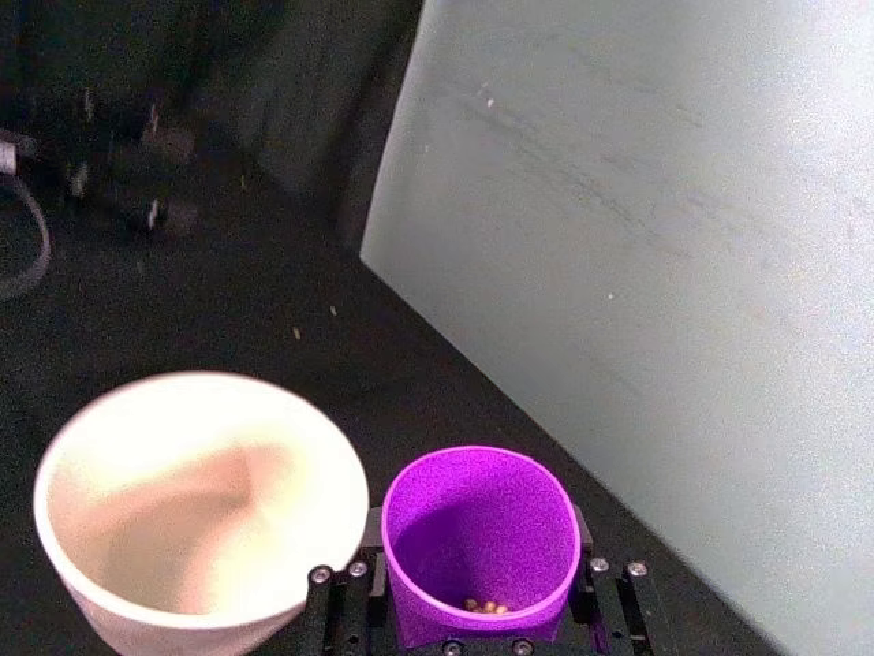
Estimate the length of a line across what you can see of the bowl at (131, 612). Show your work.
Real size ≈ 13.1 cm
Edge pixels: (71, 593), (329, 421)
Apparent size = √((329 − 71)² + (593 − 421)²) = 310 px
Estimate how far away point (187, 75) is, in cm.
78.6
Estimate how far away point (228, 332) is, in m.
0.432
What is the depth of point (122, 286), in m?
0.427
